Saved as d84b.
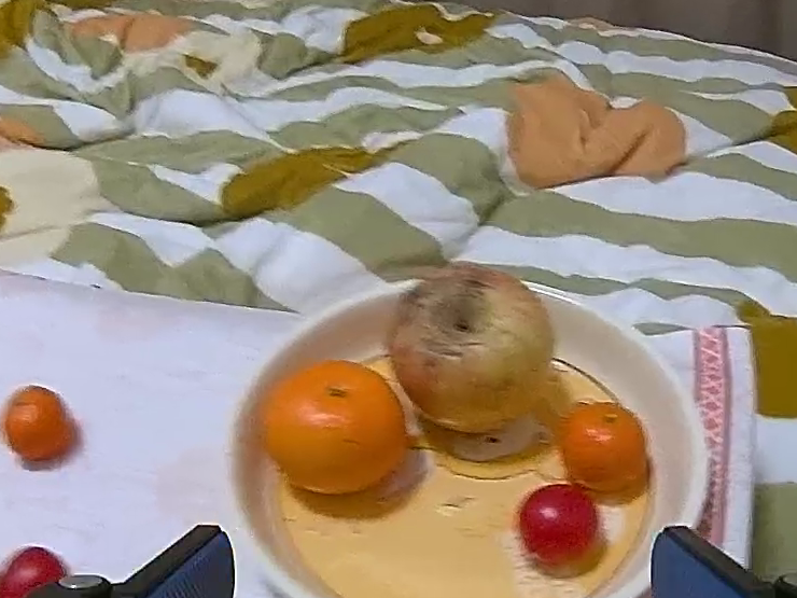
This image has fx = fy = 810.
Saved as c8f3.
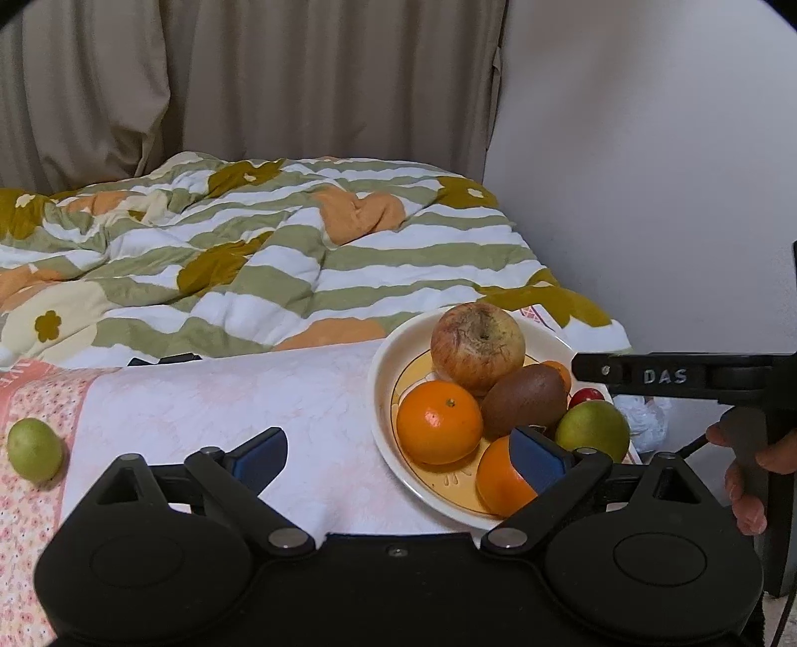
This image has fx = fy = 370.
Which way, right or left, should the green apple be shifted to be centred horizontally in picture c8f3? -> left
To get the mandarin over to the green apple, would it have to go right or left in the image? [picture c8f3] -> right
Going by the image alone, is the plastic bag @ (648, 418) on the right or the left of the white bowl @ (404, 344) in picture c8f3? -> right
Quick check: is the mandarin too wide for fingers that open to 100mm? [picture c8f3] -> no
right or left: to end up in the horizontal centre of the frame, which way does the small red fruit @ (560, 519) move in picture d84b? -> left
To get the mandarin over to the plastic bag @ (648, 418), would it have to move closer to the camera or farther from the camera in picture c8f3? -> farther
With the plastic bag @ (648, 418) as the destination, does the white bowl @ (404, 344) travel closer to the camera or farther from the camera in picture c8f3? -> farther
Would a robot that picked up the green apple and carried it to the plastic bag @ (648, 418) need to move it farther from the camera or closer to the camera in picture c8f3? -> farther
